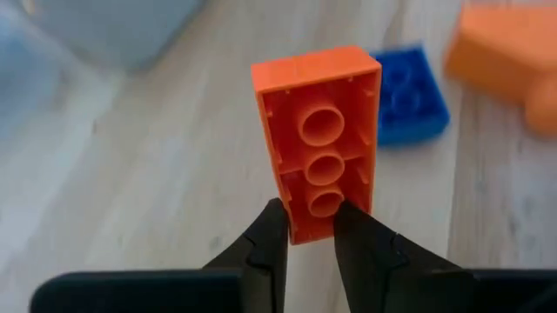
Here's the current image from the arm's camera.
**Question:** I wonder if the spot at pixel (134, 105) is further away from the camera than the orange block at (317, 138).
**Answer:** yes

**Question:** Camera distance of the spot at pixel (76, 118)? Answer in millimeters.
**Answer:** 216mm.

**Question:** I'd like the distance from the camera to the spot at pixel (401, 241). Answer in millimeters.
**Answer:** Depth: 70mm.

**Question:** Work out how far the spot at pixel (97, 104) is from the camera's viewpoint. Answer in millimeters.
**Answer:** Close to 217mm.

**Question:** From this vantage point, how far off is the spot at pixel (282, 78)? Answer in millimeters.
**Answer:** It's about 76mm away.

**Question:** Camera distance of the spot at pixel (186, 113)? Answer in millimeters.
**Answer:** Somewhere near 196mm.

